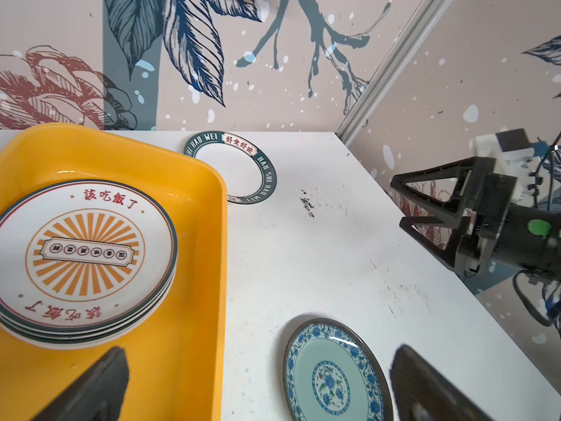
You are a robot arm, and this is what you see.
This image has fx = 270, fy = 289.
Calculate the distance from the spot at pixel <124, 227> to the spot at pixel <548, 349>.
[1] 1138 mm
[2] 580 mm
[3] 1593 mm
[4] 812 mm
[4]
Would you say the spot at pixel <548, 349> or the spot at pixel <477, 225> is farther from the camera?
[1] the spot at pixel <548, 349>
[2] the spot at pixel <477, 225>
[1]
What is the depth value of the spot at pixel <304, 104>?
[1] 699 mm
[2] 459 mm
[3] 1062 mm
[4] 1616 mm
[1]
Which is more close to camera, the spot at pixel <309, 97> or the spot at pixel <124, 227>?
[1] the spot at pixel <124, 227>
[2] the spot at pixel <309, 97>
[1]
